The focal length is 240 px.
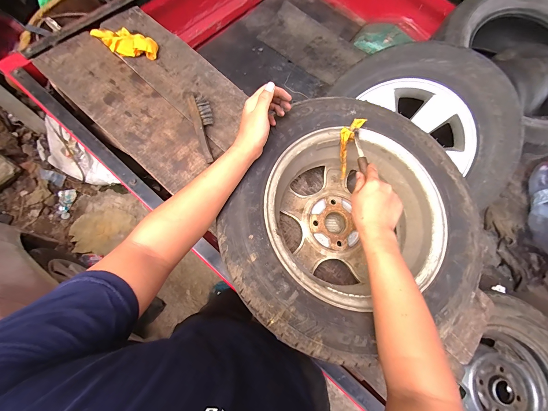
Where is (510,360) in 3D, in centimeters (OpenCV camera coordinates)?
(70.1, 46.0, 71.4)

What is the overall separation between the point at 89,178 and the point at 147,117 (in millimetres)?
917

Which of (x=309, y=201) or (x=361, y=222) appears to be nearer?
(x=361, y=222)

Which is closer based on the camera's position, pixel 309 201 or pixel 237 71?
pixel 309 201

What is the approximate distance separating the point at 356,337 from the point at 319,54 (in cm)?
121.2

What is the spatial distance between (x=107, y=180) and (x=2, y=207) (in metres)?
0.541

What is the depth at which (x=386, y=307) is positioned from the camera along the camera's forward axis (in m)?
0.334

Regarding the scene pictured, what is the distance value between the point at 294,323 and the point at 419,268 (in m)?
0.264

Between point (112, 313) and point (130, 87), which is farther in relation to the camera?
point (130, 87)

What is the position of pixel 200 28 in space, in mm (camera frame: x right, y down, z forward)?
(-332, -799, 1082)

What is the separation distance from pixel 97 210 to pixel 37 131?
1.679 feet

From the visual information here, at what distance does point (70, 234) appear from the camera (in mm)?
1303

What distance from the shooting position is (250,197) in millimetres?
427

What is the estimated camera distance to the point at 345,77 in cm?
72.8

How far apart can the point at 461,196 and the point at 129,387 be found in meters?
0.590

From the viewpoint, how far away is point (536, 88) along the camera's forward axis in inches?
29.79

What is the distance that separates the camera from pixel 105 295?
0.852 feet

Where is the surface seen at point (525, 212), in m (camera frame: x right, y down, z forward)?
(1.057, 0.030, 1.009)

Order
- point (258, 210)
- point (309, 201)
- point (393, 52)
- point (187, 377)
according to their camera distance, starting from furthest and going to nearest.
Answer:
1. point (393, 52)
2. point (309, 201)
3. point (258, 210)
4. point (187, 377)

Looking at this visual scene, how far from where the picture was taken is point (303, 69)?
3.702ft

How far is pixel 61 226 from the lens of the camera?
4.252 ft

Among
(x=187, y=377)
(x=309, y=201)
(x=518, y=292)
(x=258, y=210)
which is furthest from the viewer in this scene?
(x=518, y=292)

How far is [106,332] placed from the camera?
244 mm
